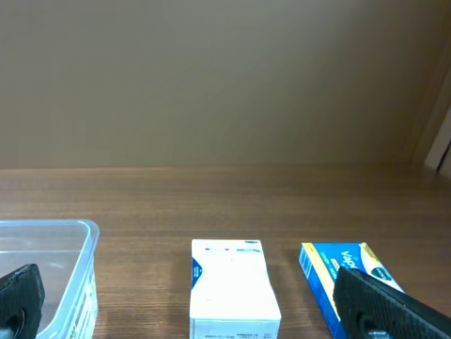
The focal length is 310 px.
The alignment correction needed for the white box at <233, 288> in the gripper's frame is 0.034 meters to the right and 0.152 meters down.
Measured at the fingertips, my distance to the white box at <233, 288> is 0.212 meters.
